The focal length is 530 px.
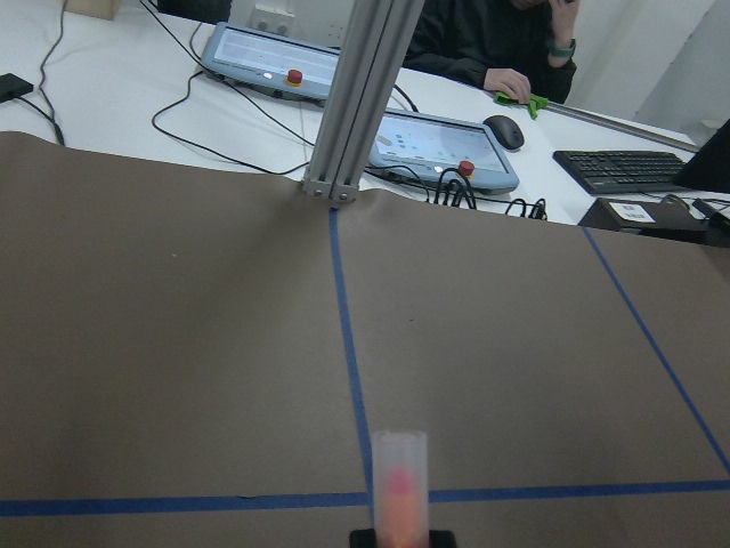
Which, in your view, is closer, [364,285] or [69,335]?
[69,335]

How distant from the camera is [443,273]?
62.9 centimetres

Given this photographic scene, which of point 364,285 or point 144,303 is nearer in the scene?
point 144,303

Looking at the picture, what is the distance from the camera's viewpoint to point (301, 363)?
0.483 meters

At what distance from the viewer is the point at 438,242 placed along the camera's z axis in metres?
0.668

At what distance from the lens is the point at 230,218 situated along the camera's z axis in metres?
0.590

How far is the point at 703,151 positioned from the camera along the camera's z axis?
88.7cm

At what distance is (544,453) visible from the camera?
491 millimetres

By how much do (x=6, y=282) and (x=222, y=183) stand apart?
9.94 inches

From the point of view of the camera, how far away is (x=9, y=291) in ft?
1.470

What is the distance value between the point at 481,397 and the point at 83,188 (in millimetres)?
462

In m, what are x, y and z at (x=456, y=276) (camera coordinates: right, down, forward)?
(0.110, 0.001, 0.632)

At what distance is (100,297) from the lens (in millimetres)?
470

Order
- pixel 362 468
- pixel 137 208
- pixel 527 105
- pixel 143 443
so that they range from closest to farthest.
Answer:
pixel 143 443 < pixel 362 468 < pixel 137 208 < pixel 527 105

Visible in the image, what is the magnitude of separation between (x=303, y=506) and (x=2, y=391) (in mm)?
238

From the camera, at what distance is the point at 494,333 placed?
22.91 inches

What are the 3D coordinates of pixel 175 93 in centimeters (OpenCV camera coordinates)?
(-33.7, -32.5, 93.8)

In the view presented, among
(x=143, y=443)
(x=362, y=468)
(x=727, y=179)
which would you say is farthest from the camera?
(x=727, y=179)

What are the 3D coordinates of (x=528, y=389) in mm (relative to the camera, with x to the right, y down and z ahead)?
(167, 116, 541)

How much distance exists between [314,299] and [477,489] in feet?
0.768

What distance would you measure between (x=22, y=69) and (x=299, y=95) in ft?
1.515

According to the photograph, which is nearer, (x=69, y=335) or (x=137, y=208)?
(x=69, y=335)

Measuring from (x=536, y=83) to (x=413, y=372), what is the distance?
1342 millimetres
